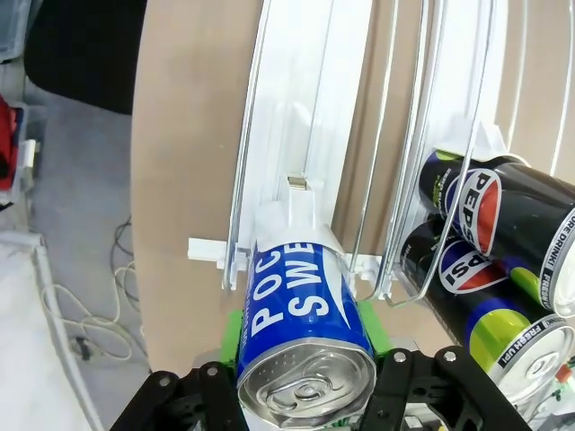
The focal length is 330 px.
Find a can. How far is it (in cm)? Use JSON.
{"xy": [306, 365], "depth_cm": 10.0}
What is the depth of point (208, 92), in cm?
19.7
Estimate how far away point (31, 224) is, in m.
1.107
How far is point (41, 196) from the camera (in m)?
1.071
